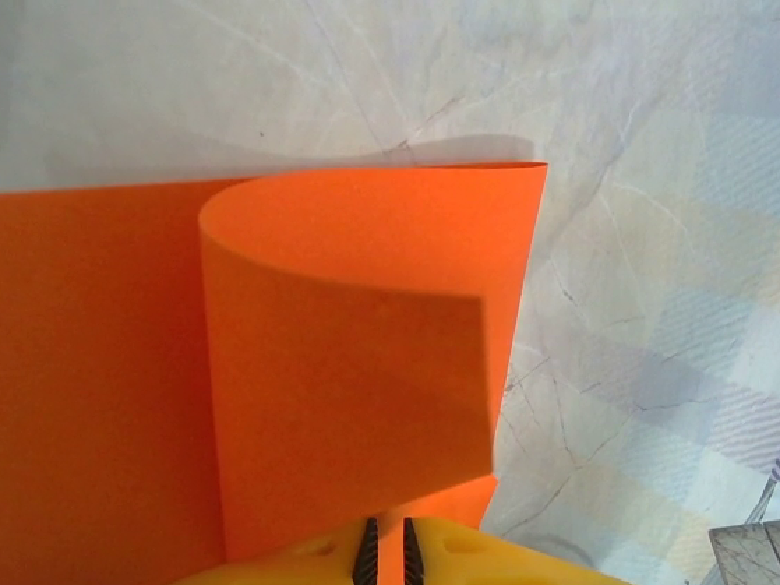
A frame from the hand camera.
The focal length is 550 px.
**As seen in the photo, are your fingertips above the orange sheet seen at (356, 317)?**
No.

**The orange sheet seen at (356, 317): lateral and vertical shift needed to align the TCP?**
Left 0.2 in, then up 1.7 in.

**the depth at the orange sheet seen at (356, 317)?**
2.8 in.

